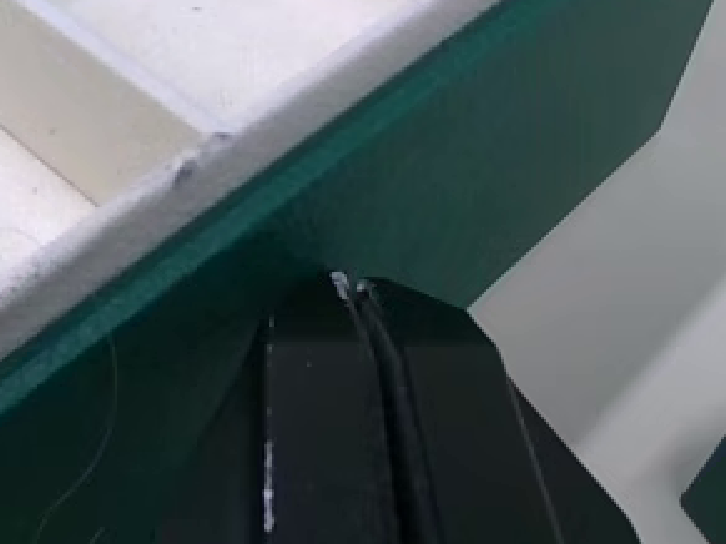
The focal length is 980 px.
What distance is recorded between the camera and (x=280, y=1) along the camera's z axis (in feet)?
0.622

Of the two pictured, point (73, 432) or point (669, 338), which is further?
point (669, 338)

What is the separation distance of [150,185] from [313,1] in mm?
123

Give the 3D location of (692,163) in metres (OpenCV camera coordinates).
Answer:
(0.057, -0.019, 0.174)

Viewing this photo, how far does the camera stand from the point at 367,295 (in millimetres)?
92

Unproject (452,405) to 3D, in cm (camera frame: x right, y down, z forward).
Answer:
(0.6, 1.0, 7.4)

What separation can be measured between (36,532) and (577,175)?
0.331 feet

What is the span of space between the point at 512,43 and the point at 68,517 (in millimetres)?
64

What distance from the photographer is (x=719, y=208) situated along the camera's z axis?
16.8 centimetres

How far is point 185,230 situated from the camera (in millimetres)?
80

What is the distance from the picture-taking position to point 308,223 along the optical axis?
0.294ft

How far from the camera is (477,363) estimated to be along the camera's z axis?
8.1cm

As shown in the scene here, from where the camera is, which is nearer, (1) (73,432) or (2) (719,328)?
(1) (73,432)

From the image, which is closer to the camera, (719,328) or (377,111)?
(377,111)

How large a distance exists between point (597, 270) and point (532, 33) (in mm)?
60

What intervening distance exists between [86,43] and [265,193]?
57 mm

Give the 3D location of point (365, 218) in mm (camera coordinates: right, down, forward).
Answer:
(0, -5, 99)

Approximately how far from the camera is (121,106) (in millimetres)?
128

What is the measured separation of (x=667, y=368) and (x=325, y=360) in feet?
0.275

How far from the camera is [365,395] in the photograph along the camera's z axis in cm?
7.6

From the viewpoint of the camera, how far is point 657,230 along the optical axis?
6.44 inches
